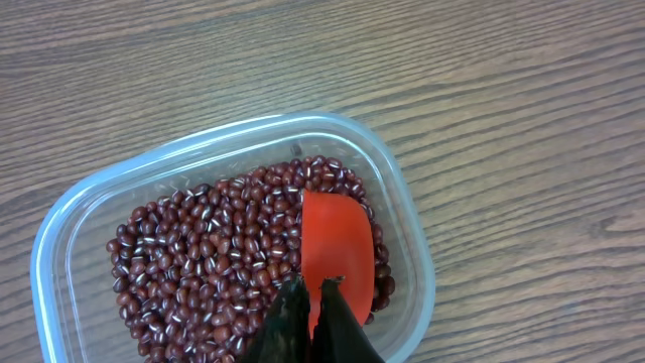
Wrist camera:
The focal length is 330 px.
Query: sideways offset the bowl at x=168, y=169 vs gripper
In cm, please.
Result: 6.7 centimetres left
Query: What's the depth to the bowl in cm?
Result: 14.3 centimetres
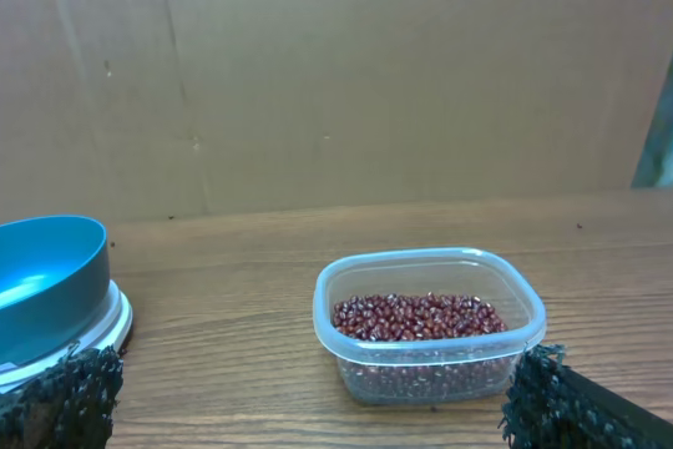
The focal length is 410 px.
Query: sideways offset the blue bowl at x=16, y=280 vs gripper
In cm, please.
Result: 29.9 centimetres left
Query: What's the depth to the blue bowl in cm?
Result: 39.4 centimetres
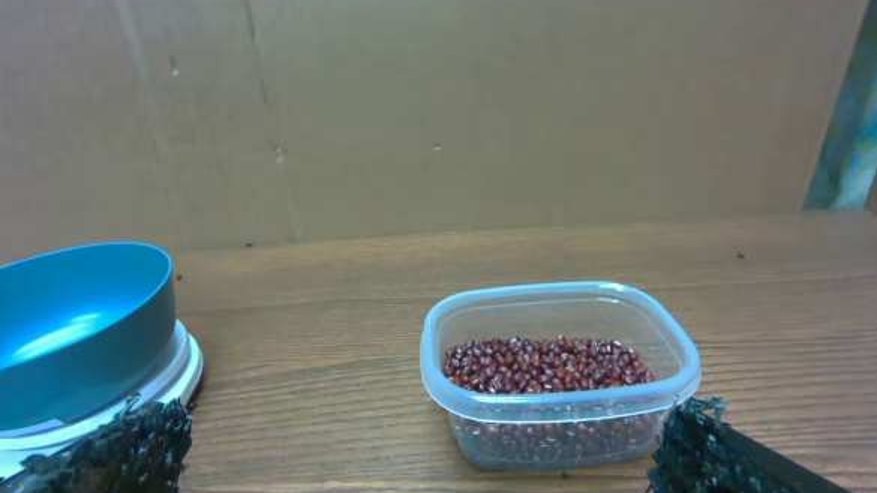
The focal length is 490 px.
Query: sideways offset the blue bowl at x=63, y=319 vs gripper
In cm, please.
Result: 29.9 centimetres left
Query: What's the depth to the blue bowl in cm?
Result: 39.4 centimetres
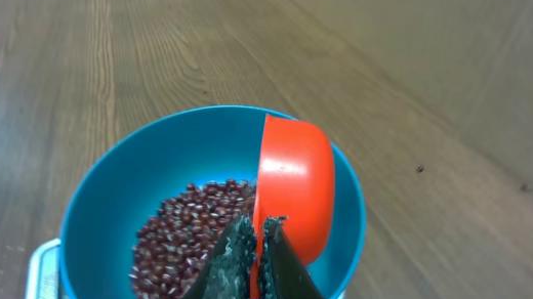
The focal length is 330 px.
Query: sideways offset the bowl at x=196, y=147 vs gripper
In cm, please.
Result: 5.4 centimetres left
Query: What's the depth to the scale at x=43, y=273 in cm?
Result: 24.3 centimetres
